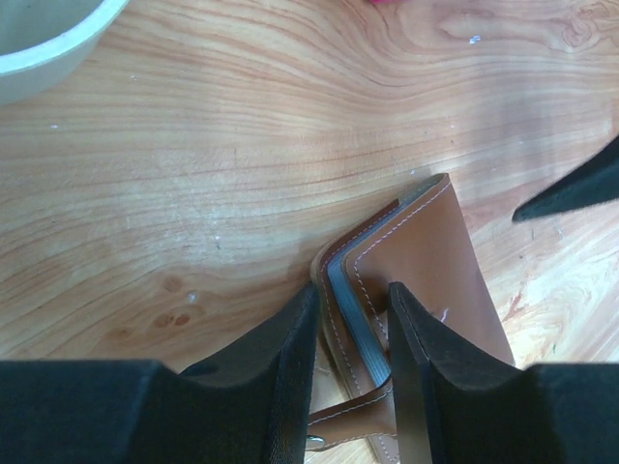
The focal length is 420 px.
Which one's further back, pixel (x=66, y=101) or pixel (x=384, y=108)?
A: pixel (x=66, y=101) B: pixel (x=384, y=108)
B
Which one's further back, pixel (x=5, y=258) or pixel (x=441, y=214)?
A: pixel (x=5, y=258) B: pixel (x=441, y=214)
B
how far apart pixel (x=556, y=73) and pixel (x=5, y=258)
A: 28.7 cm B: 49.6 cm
A
